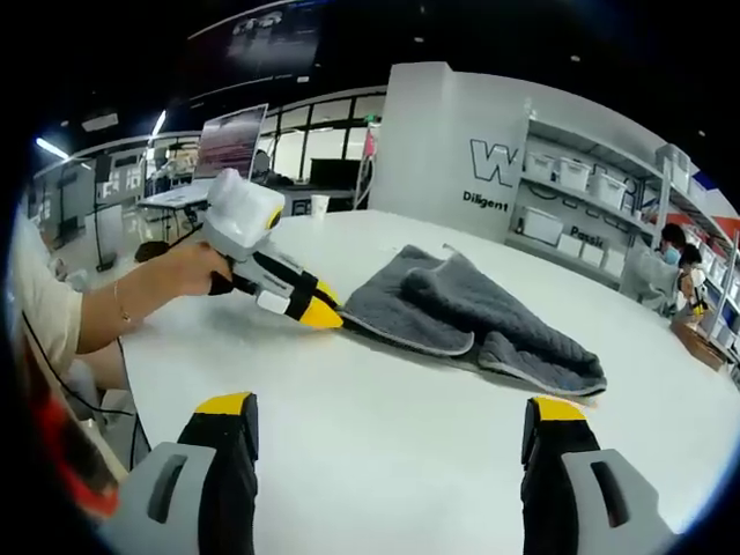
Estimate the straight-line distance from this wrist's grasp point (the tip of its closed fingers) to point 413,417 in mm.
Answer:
79

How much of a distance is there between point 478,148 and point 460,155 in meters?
0.22

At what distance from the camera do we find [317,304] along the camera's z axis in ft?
0.83

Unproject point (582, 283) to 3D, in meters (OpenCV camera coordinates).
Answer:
(0.753, -0.018, 0.705)

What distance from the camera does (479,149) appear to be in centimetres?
225.2

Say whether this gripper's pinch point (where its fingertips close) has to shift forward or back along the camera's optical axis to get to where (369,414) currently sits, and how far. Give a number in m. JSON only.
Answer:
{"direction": "forward", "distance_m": 0.056}

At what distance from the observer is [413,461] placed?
146mm

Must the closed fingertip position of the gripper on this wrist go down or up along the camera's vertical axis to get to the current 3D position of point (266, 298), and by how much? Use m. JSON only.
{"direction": "up", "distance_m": 0.045}

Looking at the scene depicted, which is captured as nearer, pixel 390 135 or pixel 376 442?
pixel 376 442

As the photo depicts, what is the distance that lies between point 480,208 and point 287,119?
14.186ft

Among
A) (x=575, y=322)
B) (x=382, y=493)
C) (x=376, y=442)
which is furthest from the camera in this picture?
(x=575, y=322)

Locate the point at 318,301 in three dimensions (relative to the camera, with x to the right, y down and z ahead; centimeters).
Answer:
(-6.9, 1.3, 25.5)

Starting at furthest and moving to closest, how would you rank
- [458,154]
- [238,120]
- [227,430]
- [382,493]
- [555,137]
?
1. [458,154]
2. [555,137]
3. [238,120]
4. [382,493]
5. [227,430]

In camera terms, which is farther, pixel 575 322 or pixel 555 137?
pixel 555 137

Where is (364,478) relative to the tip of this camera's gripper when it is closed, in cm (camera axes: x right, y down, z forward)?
(-2.4, 7.4, 0.3)

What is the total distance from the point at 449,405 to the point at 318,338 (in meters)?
0.15

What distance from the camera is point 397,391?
0.693ft

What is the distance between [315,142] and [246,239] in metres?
4.62

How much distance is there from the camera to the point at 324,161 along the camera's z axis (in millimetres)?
3476

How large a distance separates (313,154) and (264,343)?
4602mm

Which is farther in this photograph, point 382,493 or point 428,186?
point 428,186

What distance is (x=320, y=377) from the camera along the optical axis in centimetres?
21.2

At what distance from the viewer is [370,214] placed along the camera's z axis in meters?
1.14

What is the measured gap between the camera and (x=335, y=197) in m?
2.62

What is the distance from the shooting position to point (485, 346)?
0.857 feet

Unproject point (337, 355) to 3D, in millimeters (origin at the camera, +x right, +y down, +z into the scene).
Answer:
(-48, 69, 244)

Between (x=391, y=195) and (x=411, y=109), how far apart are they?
1143mm
